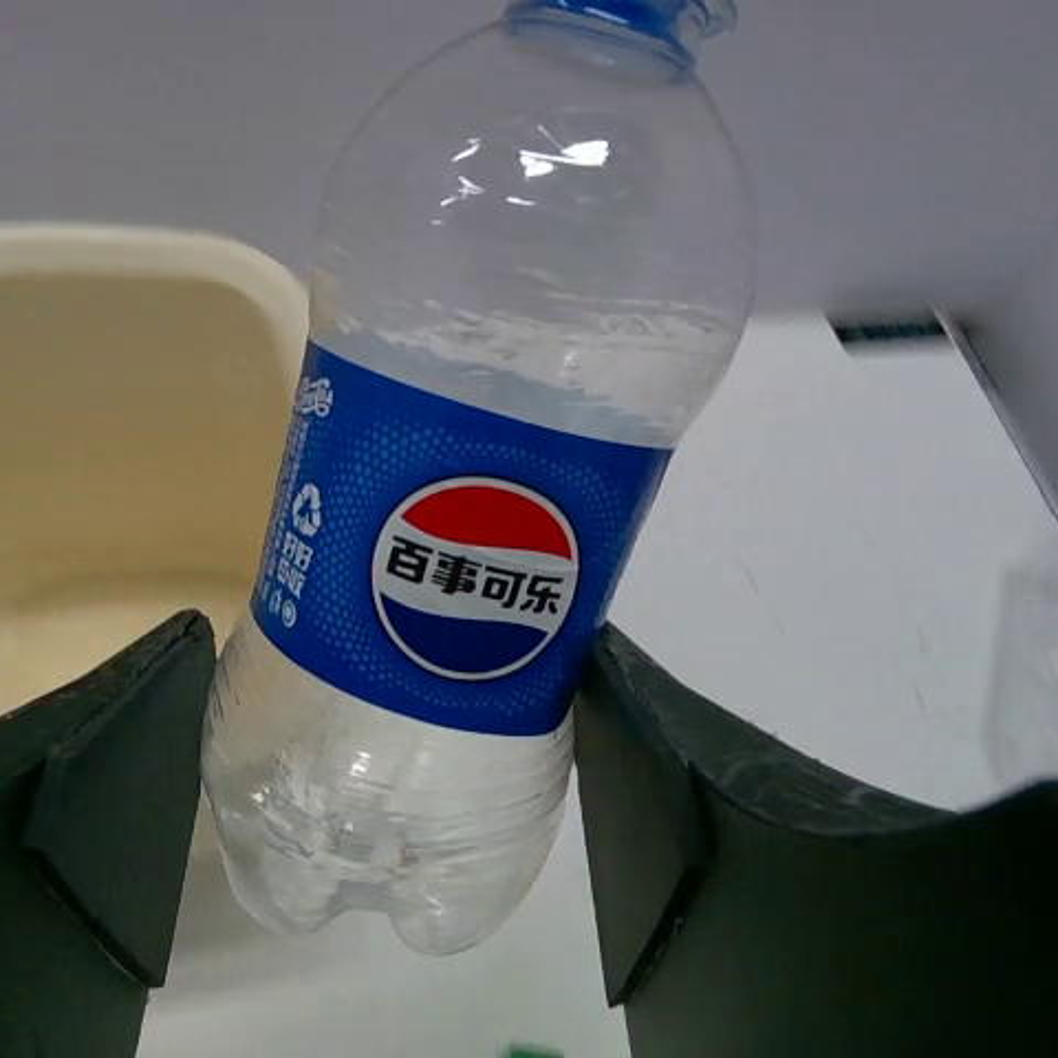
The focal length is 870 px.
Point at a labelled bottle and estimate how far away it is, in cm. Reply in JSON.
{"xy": [532, 296], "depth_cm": 10.8}
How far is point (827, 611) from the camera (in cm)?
59.8
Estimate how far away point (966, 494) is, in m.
0.66
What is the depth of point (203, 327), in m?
0.34
